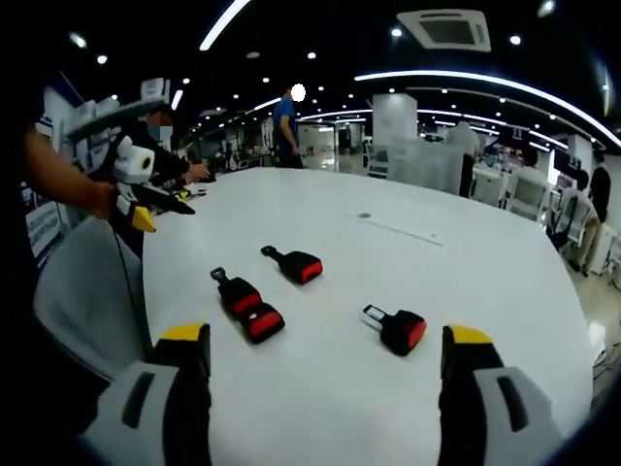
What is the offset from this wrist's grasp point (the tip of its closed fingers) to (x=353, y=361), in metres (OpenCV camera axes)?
(0.038, 0.082, 0.082)

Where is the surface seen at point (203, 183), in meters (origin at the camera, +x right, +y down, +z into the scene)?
(-0.845, -0.401, 1.311)

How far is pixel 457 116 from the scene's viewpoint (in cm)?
425.5

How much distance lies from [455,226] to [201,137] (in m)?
6.789

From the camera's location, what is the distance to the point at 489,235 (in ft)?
1.562

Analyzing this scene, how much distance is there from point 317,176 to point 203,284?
1043 mm

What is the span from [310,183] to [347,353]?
941 mm

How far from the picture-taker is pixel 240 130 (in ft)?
18.578

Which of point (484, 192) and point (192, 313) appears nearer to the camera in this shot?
point (192, 313)

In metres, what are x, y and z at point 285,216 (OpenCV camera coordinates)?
(-0.098, -0.065, 0.620)

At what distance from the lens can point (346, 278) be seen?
34.9cm

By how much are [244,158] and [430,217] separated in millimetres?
5956

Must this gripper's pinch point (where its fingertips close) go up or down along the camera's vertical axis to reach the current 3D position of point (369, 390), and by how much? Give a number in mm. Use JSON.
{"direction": "down", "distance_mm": 101}

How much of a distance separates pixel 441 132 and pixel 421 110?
0.891m

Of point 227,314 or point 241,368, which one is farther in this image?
point 227,314

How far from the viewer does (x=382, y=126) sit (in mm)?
4078

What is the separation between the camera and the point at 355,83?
4085 mm

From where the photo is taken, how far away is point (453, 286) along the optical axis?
30.5 cm

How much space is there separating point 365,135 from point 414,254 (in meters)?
5.841

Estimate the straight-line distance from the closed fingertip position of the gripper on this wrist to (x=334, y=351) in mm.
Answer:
123

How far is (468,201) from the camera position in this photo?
793 millimetres

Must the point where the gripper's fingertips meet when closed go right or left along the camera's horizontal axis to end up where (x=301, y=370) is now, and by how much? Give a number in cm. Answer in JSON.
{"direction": "left", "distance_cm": 2.3}

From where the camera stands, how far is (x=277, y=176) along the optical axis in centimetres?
131.3

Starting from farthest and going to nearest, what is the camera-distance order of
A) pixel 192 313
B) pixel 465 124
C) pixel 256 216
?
1. pixel 465 124
2. pixel 256 216
3. pixel 192 313

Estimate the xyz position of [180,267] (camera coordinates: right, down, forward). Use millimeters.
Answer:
(-306, 65, 383)

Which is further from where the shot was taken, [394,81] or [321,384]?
[394,81]

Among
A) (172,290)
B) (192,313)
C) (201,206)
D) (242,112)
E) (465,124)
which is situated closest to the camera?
(192,313)
